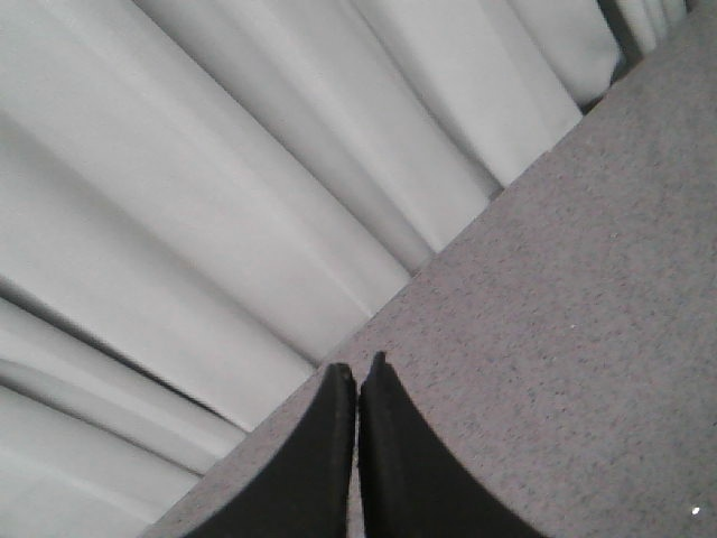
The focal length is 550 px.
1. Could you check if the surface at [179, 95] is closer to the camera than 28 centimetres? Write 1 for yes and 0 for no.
0
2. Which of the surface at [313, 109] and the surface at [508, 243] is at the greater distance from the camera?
the surface at [508, 243]
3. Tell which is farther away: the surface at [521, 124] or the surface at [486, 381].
the surface at [521, 124]
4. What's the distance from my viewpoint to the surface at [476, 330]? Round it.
about 56 centimetres
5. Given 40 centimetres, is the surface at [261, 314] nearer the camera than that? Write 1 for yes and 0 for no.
0
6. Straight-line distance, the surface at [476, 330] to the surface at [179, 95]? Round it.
about 35 centimetres
